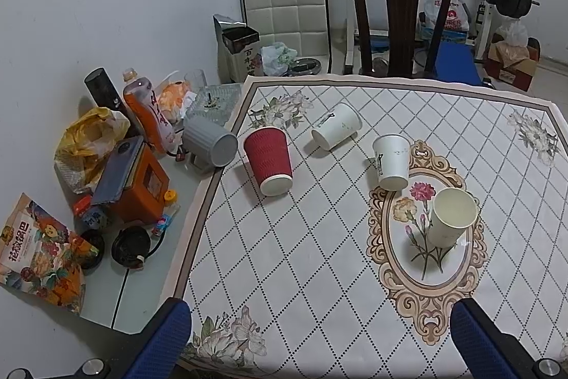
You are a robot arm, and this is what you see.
Input: If the cream cup at column 450, row 216 tows the red ribbed cup at column 269, row 161 behind it, which way is the pair heading in the image, right or left?
Output: right
Input: Looking at a see-through print of this image from behind, is the grey cup at column 211, row 148 to the right or left of the cream cup at column 450, row 216?
Output: right
